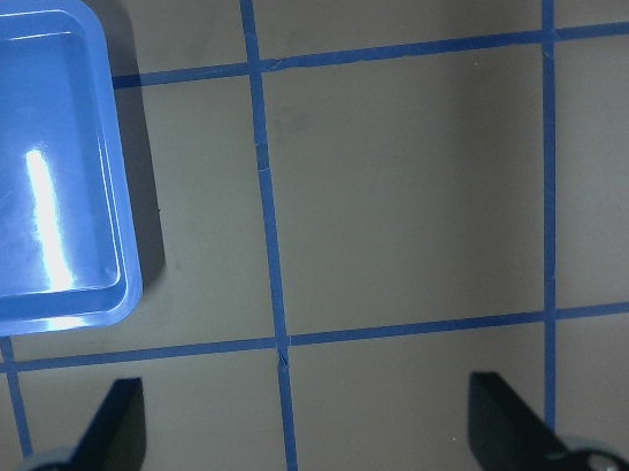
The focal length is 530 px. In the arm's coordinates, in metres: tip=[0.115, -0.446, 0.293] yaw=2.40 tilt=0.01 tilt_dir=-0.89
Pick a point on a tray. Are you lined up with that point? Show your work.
Tray: at (14, 238)
Where the gripper would land: (281, 224)
Offset right in the image: about -0.230 m
Offset up in the image: about -0.008 m
Image right, in the arm's axes = (cos(yaw), sin(yaw)) = (cos(2.40), sin(2.40)) = (-0.737, 0.675)
Image up, in the arm's axes = (-sin(yaw), cos(yaw)) = (-0.675, -0.737)
Move = offset right * image right + offset up * image up = -0.230 * (-0.737, 0.675) + (-0.008) * (-0.675, -0.737) = (0.175, -0.149) m
Target = tip + move = (0.115, -0.446) + (0.175, -0.149) = (0.290, -0.595) m
Length of the move = sqrt(0.175^2 + (-0.149)^2) = 0.230 m
Lined up (within 0.02 m)? 0.230 >= 0.02, so no
